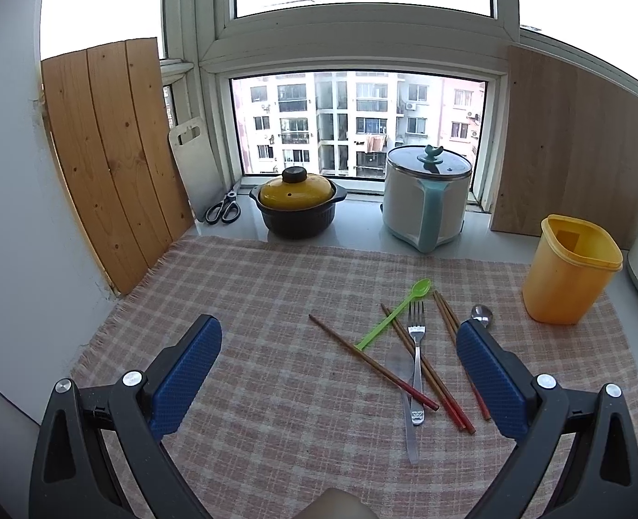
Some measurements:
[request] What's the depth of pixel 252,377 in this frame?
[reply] Around 33.5 centimeters.
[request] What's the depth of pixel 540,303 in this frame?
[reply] Around 32.9 centimeters.
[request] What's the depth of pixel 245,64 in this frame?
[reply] Around 51.8 centimeters.
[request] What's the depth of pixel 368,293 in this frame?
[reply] Around 43.5 centimeters.
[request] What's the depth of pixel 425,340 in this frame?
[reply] Around 35.9 centimeters.
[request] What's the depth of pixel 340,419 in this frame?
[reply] Around 28.7 centimeters.
